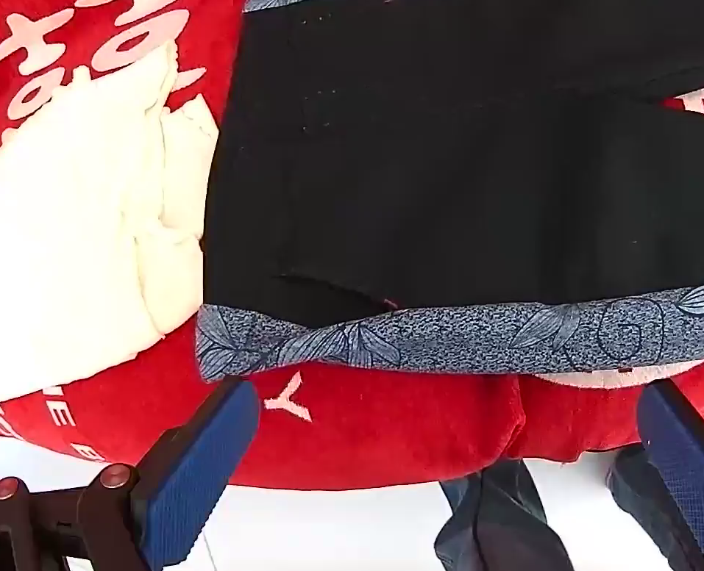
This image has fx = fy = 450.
Prompt: Could you figure out which of the surface at (87, 433) and the surface at (253, 338) is farther away? Answer in a sentence.
Response: That's the surface at (87, 433).

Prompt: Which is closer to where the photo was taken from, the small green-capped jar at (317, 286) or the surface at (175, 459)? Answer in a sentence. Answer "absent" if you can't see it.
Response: absent

